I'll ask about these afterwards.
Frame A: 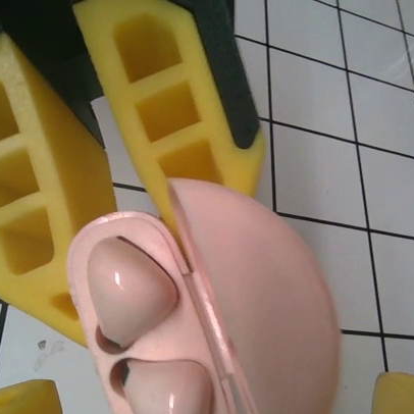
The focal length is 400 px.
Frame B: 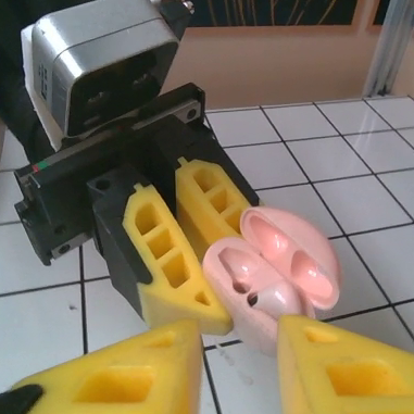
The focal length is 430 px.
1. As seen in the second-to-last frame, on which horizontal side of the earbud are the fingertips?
right
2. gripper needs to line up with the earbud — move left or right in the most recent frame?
right
